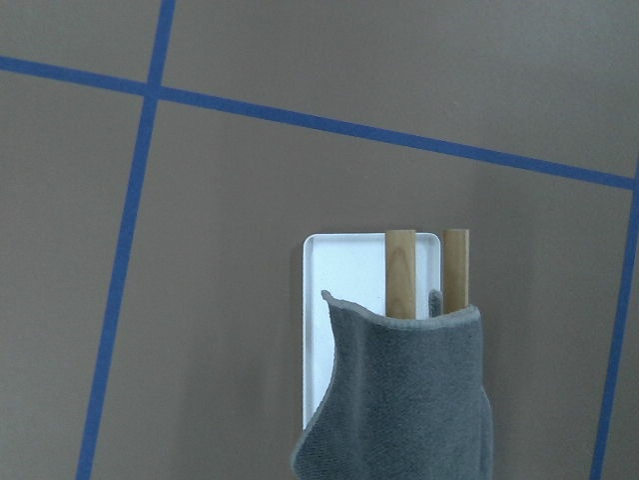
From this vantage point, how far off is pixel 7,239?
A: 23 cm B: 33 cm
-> B: 33 cm
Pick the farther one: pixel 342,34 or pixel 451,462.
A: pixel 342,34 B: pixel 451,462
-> A: pixel 342,34
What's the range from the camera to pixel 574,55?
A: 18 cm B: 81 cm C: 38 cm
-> C: 38 cm
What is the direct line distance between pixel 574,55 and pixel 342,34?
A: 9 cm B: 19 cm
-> B: 19 cm
